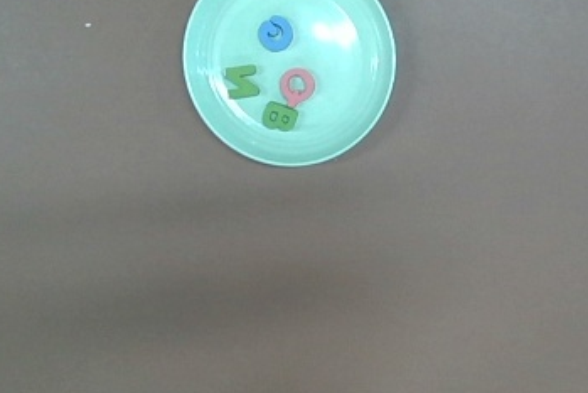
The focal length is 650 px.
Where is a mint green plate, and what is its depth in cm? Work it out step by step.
Location: (290, 56)
Opposite edges: (184, 59), (395, 59)
Apparent span = 395 - 184 = 211 px
Actual span ≈ 19.7 cm
Distance = focal length · actual span / apparent span = 650 · 19.7 / 211 = 60.7 cm
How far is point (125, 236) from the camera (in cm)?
66.3
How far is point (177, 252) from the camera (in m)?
0.666
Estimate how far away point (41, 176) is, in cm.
65.2
